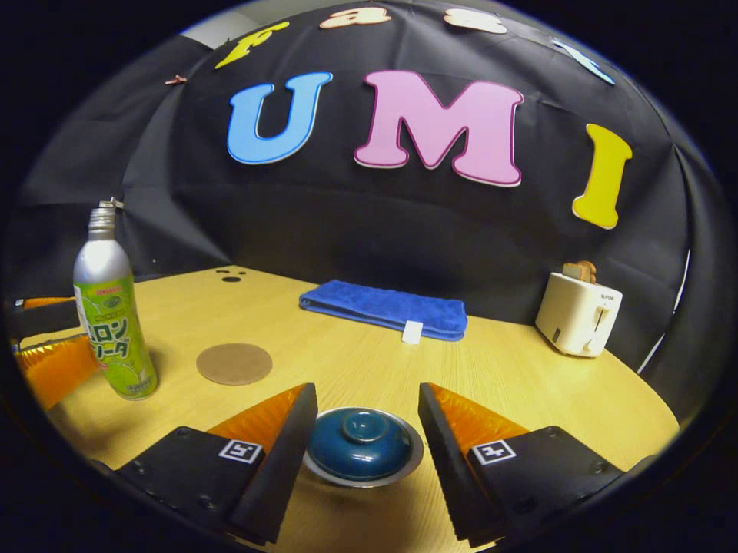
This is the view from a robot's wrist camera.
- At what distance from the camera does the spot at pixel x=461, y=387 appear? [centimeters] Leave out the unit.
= 28.0
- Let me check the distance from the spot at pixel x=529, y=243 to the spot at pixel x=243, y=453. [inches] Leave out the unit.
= 25.4
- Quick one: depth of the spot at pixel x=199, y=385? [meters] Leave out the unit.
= 0.199
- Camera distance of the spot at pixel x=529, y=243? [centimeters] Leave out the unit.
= 50.5
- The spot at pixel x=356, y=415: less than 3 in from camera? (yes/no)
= No.
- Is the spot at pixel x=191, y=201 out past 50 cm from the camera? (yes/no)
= Yes.
